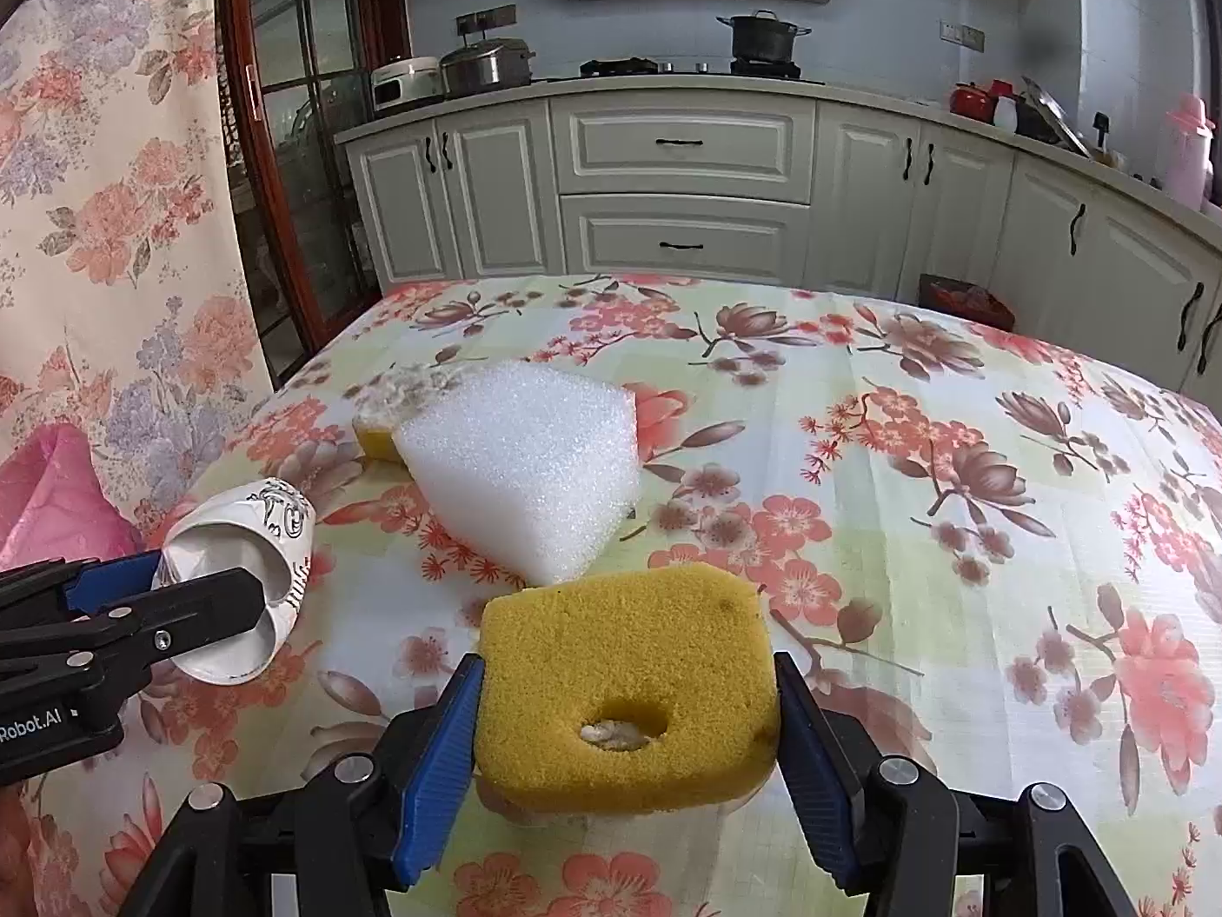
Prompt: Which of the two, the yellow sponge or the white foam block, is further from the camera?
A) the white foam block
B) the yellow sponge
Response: A

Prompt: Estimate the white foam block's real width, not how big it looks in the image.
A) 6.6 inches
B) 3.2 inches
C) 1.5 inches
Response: B

